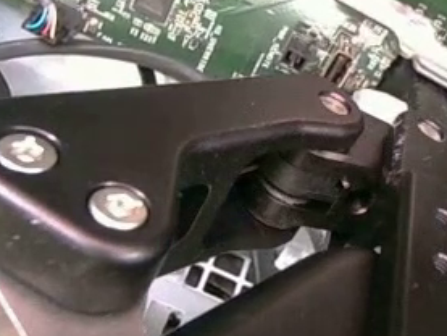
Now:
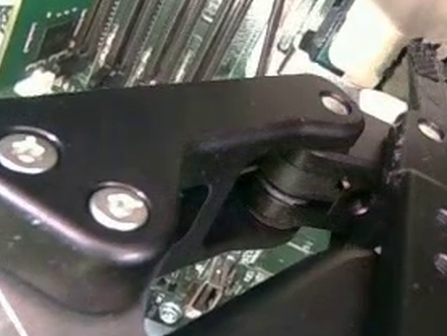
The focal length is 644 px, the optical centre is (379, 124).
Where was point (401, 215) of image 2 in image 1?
on the gripper
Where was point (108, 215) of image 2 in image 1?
on the gripper
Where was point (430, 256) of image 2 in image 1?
on the gripper
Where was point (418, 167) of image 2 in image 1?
on the gripper
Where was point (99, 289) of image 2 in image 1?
on the gripper
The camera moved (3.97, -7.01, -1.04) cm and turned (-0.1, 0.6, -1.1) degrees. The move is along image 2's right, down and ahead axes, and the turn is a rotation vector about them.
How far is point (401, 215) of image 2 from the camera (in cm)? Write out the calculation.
In image 1: it moves with the camera, so can't triangulate
Depth ≈ 8.9 cm
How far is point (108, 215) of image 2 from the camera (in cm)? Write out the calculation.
In image 1: it moves with the camera, so can't triangulate
Depth ≈ 6.7 cm
